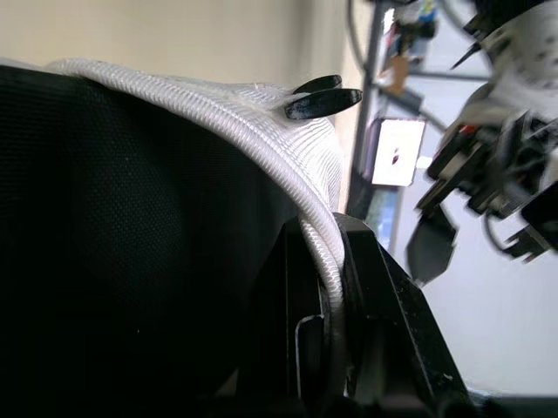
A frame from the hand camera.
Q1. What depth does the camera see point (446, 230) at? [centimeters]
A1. about 23.5 centimeters

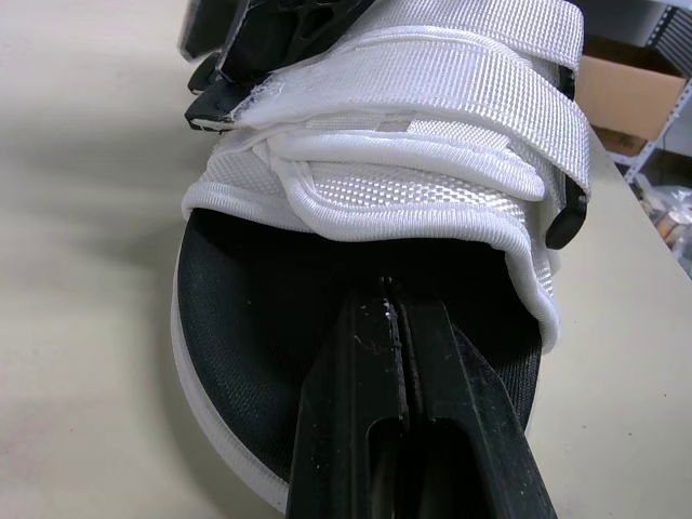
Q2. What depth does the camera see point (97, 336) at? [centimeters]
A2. about 10.7 centimeters

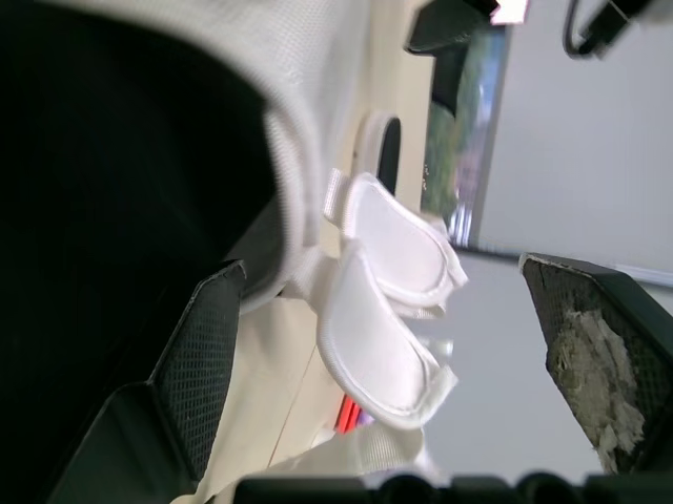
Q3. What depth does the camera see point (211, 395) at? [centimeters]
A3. about 7.8 centimeters

